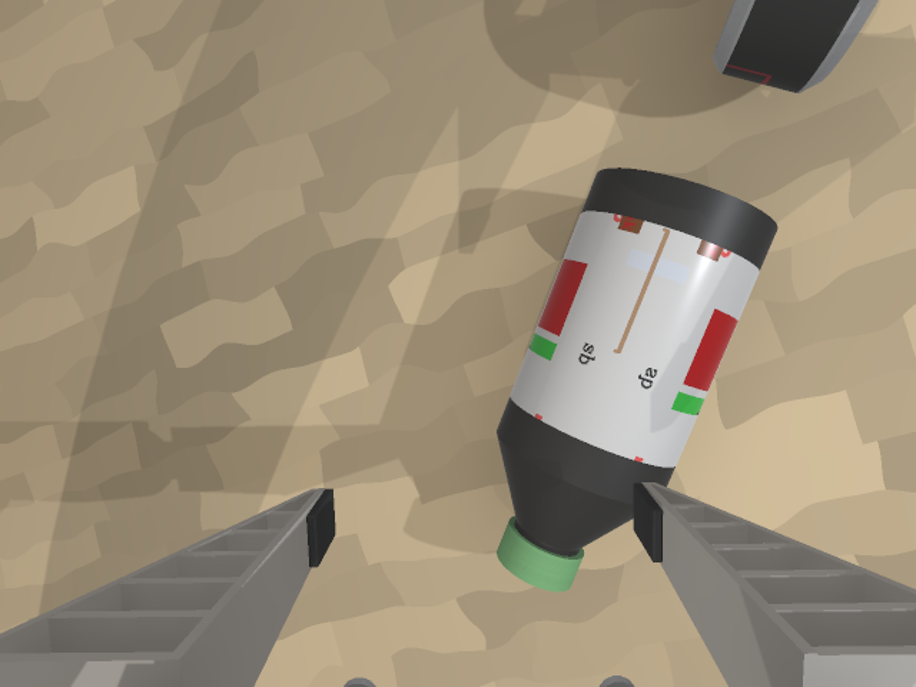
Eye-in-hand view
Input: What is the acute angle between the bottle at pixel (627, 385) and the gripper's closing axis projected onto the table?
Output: 67°
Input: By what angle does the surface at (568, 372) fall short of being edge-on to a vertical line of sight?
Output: 64°
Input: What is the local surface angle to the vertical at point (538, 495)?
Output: 52°
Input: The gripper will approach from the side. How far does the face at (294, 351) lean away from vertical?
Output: 90°
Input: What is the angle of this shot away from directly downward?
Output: 14°
